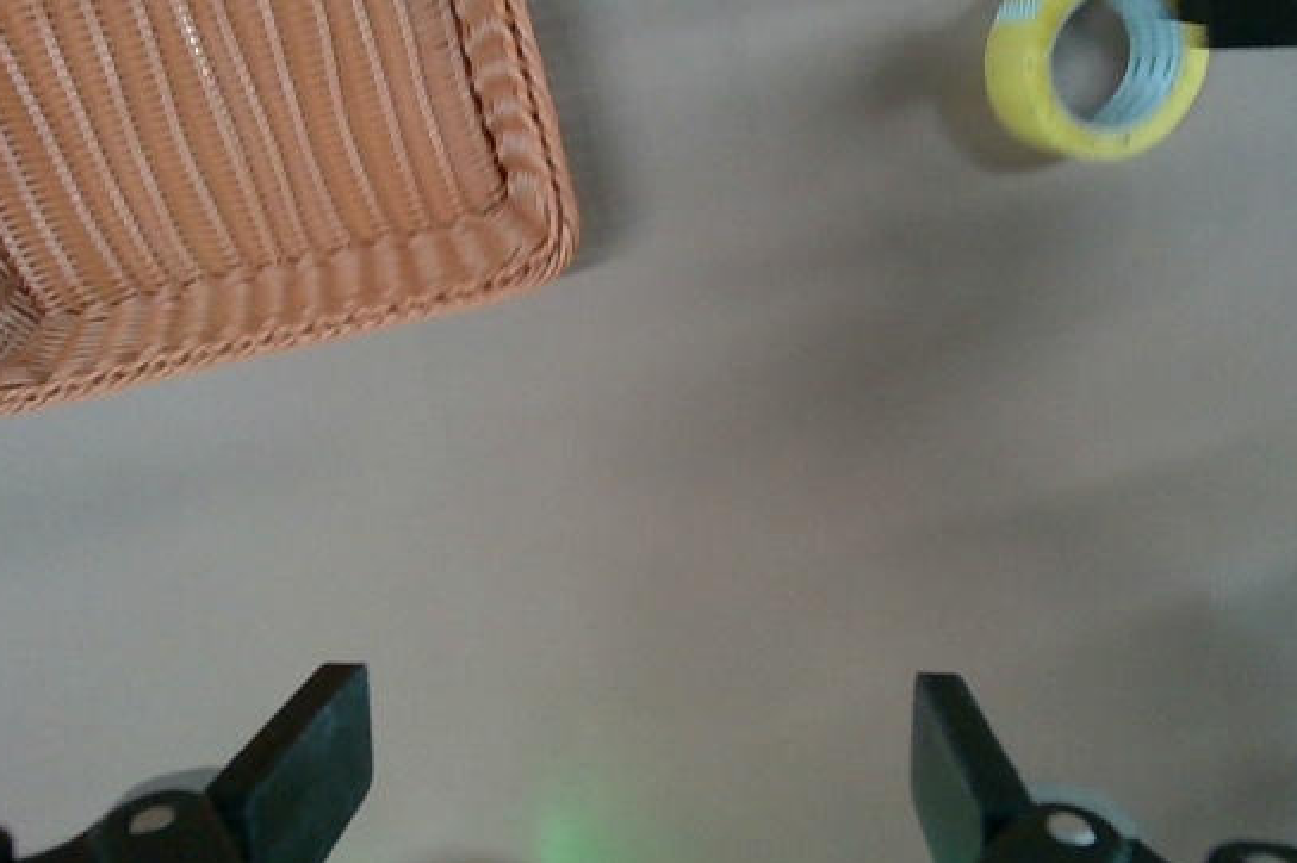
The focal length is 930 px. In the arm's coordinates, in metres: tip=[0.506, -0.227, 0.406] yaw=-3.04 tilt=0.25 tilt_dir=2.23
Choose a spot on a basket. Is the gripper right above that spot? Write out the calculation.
Basket: at (513, 122)
Going straight down, the gripper lands at: (591, 280)
Offset right in the image ≈ -0.036 m
Offset up in the image ≈ 0.093 m
Image right, in the arm's axes = (cos(yaw), sin(yaw)) = (cos(-3.04), sin(-3.04)) = (-0.995, -0.101)
Image up, in the arm's axes = (-sin(yaw), cos(yaw)) = (0.101, -0.995)
Move = offset right * image right + offset up * image up = -0.036 * (-0.995, -0.101) + 0.093 * (0.101, -0.995) = (0.045, -0.089) m
Target = tip + move = (0.506, -0.227) + (0.045, -0.089) = (0.551, -0.316) m
Length of the move = sqrt(0.045^2 + (-0.089)^2) = 0.100 m
Lined up (within 0.02 m)? 0.100 >= 0.02, so no
